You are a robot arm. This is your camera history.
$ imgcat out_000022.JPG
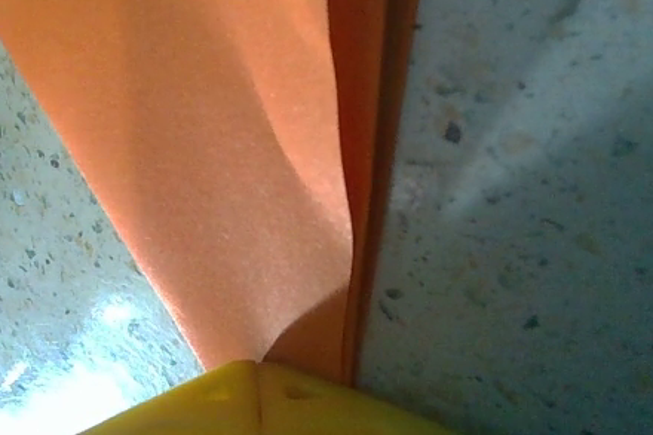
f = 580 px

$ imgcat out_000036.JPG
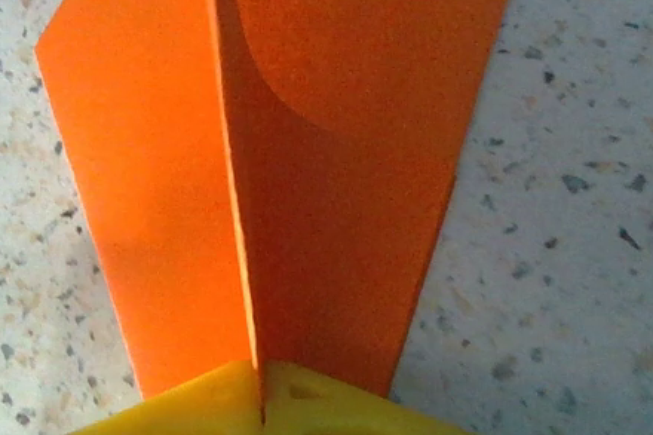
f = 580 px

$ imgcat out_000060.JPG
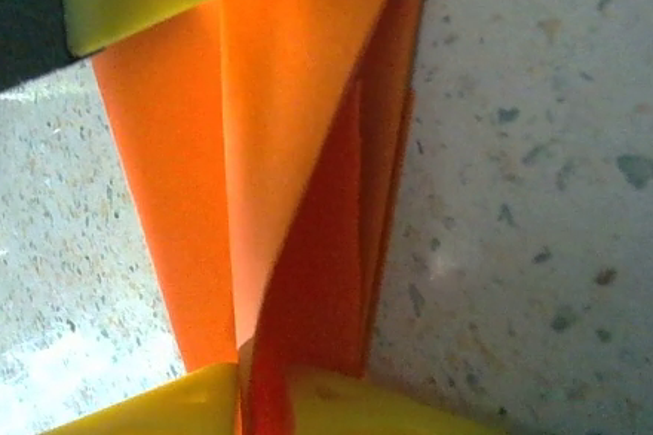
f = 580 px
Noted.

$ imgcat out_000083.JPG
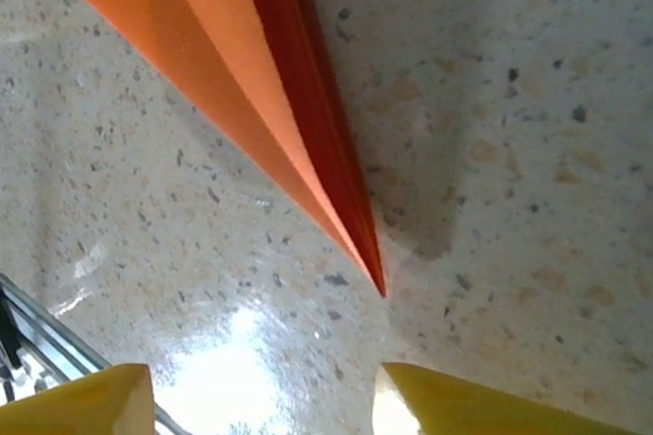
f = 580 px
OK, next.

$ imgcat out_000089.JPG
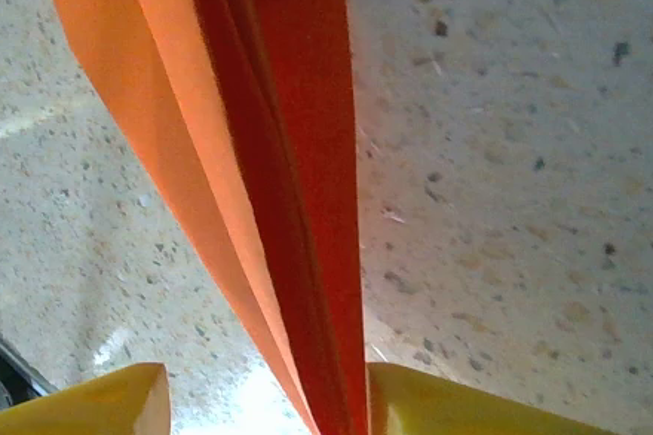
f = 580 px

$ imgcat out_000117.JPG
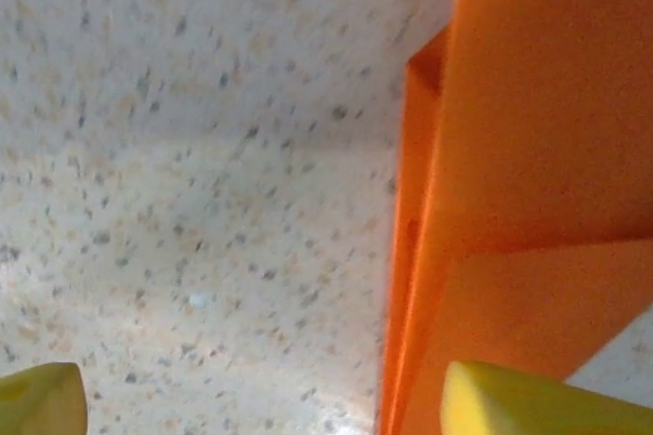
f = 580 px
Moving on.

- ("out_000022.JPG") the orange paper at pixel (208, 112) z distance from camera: 0.08m.
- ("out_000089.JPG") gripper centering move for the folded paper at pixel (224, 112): Left by 0.01m / up by 0.04m.
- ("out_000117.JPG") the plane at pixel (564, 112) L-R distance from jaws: Right by 0.07m.
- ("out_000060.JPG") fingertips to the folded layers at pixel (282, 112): 0.04m.
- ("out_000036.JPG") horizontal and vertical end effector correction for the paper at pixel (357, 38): Right by 0.02m / up by 0.05m.
